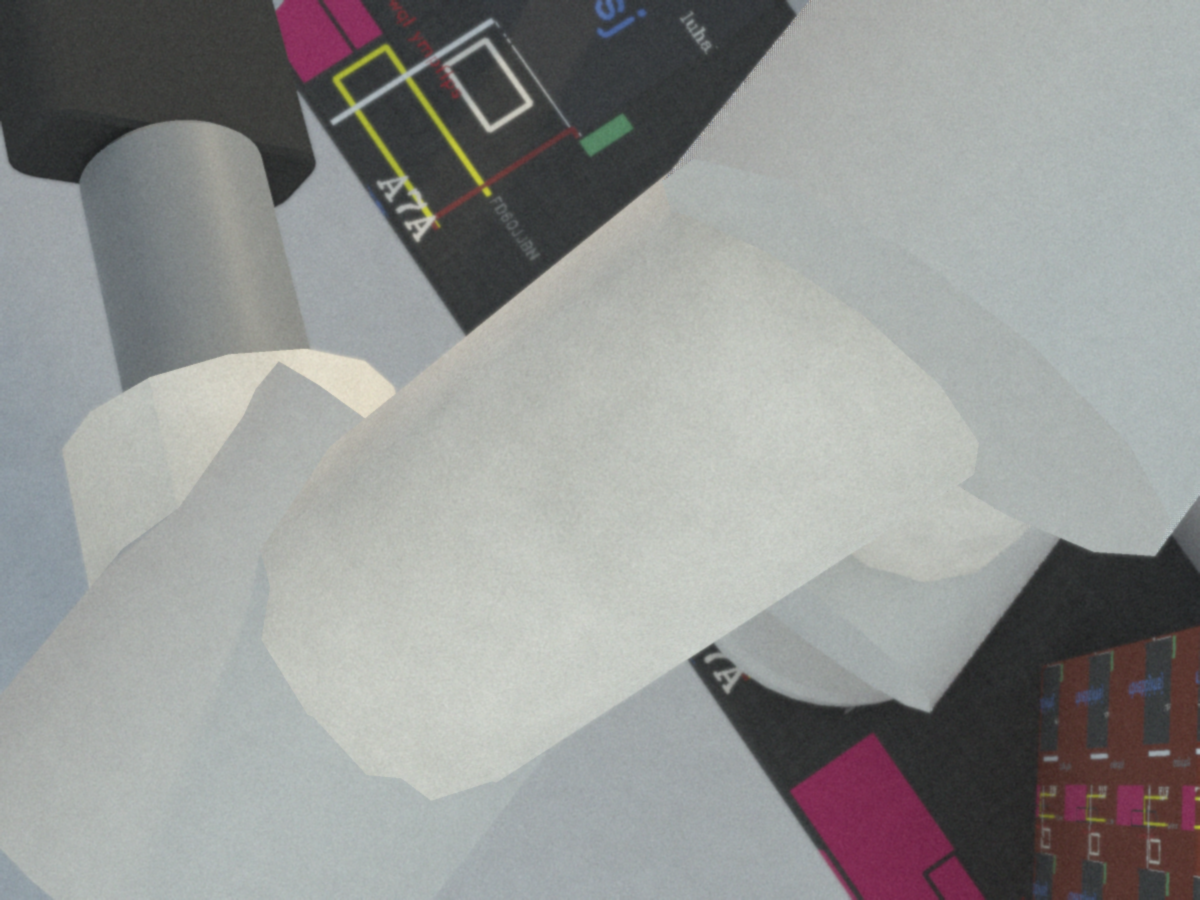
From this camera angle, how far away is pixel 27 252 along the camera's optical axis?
5.335 ft

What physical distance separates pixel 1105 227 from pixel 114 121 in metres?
0.280

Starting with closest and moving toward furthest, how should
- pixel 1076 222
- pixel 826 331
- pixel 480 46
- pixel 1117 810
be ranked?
pixel 1076 222, pixel 826 331, pixel 1117 810, pixel 480 46

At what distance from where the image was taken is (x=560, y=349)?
36.4 centimetres

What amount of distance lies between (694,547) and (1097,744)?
1.379 feet

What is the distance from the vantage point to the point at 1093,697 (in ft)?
2.445

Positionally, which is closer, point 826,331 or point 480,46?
point 826,331

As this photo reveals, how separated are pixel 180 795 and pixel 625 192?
0.518 metres

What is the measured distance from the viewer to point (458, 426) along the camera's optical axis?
377 millimetres

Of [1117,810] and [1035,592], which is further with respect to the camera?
[1035,592]

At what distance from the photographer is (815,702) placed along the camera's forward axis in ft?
2.693

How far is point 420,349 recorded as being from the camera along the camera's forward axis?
5.298 ft

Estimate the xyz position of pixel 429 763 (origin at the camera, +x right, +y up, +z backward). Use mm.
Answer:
(-35, -65, -405)

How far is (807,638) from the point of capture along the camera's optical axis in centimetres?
70.8

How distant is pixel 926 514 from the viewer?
1.693 ft

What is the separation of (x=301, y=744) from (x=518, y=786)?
0.217 ft

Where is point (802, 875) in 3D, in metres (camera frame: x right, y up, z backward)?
(0.161, -0.337, -1.545)

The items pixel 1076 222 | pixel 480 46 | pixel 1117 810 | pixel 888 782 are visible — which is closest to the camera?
pixel 1076 222

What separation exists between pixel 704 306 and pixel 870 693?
48.1cm

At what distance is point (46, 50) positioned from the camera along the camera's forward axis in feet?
1.581

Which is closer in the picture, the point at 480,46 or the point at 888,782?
the point at 888,782

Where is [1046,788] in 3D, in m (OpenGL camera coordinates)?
(0.186, -0.141, -0.810)

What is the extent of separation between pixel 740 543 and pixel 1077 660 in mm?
449
